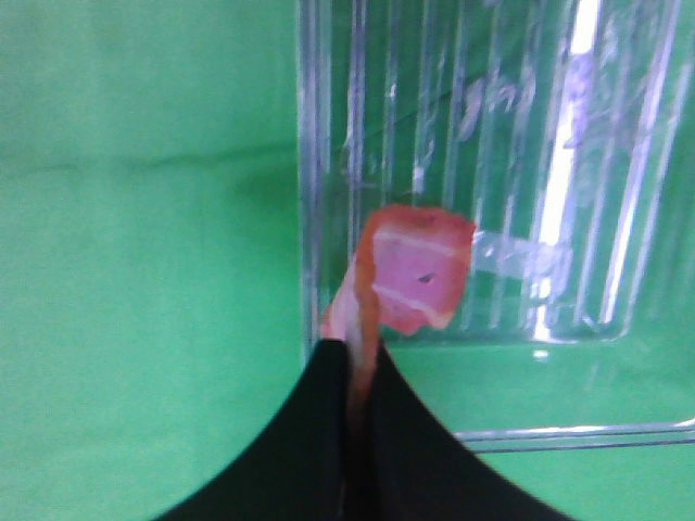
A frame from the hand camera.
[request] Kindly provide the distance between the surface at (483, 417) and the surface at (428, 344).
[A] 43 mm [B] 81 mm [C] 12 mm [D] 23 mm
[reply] [A]
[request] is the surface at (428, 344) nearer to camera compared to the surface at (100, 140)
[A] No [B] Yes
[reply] [A]
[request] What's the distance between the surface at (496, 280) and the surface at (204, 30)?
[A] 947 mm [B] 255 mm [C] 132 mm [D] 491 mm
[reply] [C]
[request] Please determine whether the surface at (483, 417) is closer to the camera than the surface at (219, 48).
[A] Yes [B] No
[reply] [B]
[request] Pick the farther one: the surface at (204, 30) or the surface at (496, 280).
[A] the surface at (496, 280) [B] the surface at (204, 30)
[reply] [A]
